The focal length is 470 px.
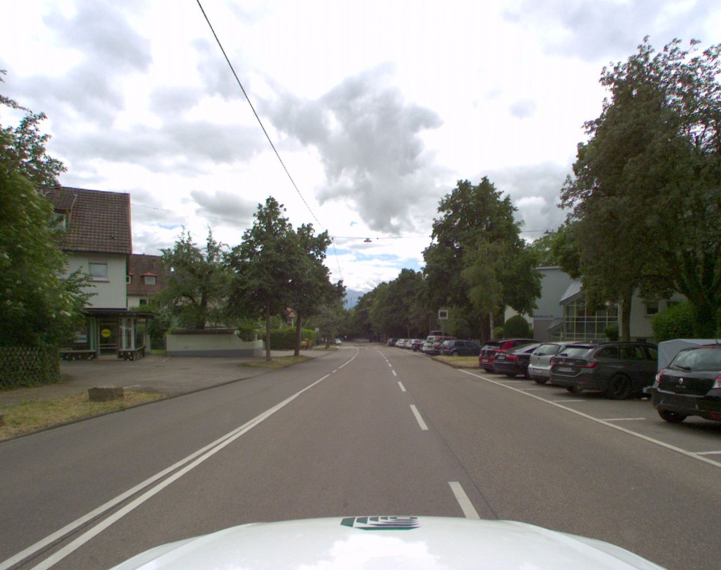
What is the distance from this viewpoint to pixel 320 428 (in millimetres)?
8000

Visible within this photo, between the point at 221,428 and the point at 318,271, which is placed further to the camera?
the point at 318,271

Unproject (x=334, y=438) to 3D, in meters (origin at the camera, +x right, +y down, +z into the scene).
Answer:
(-0.40, 2.37, 7.14)

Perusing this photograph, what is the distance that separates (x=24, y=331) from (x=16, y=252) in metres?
3.38

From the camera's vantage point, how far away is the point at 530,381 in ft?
52.2

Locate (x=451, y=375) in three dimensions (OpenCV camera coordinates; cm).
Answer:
(375, 365, 1882)

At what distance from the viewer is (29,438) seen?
7698 mm

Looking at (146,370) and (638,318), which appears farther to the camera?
(638,318)

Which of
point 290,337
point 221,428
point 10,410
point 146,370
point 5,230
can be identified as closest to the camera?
point 221,428

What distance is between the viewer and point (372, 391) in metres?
13.8

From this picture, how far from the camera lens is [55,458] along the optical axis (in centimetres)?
636

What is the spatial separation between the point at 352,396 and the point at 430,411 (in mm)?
3581

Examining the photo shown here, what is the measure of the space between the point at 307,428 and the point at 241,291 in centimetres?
2053

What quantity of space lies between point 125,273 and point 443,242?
2496 cm

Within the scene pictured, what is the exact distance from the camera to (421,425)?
26.2ft

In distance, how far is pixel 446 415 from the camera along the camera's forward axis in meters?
9.16

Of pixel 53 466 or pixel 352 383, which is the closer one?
pixel 53 466

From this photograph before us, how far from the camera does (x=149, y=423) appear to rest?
888 centimetres

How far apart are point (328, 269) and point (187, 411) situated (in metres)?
28.0

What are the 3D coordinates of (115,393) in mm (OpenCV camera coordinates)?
(-6008, 2659, 11493)

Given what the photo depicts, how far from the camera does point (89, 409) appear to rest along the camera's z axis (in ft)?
33.2

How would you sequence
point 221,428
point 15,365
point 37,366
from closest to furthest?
1. point 221,428
2. point 15,365
3. point 37,366

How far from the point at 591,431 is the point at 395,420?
3.35 m
